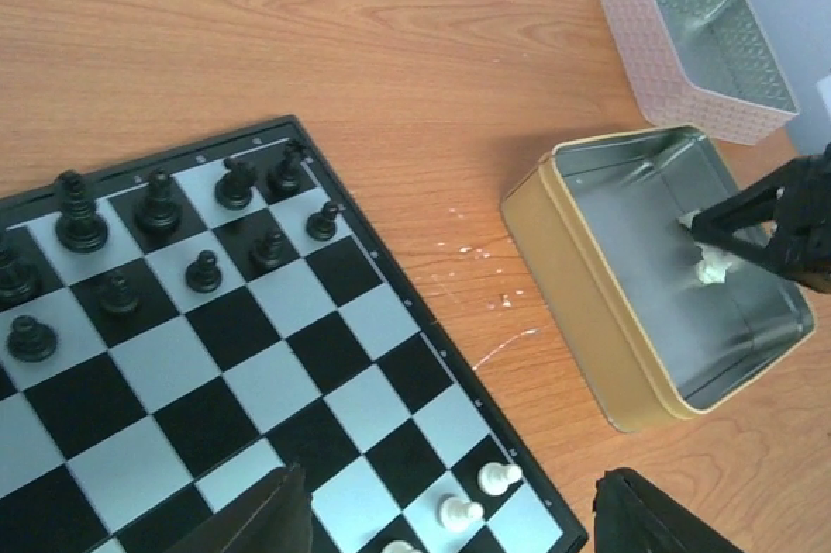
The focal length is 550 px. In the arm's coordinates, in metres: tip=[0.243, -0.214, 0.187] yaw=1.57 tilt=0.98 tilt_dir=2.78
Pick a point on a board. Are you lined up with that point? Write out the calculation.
Board: at (314, 363)
Where the gripper would land if lowered vertically: (275, 541)
Gap right in the picture ≈ 0.008 m
Gap up in the picture ≈ 0.077 m
Picture right, in the arm's axes = (cos(yaw), sin(yaw)) = (cos(1.57), sin(1.57)) = (0.001, 1.000)
Picture up, in the arm's axes = (-sin(yaw), cos(yaw)) = (-1.000, 0.001)
Move = gap right * picture right + gap up * picture up = 0.008 * (0.001, 1.000) + 0.077 * (-1.000, 0.001) = (-0.077, 0.008) m
New position = tip + move = (0.243, -0.214) + (-0.077, 0.008) = (0.166, -0.206) m
Length of the move = sqrt((-0.077)^2 + 0.008^2) = 0.077 m
Lined up (within 0.02 m)? 0.077 >= 0.02, so no
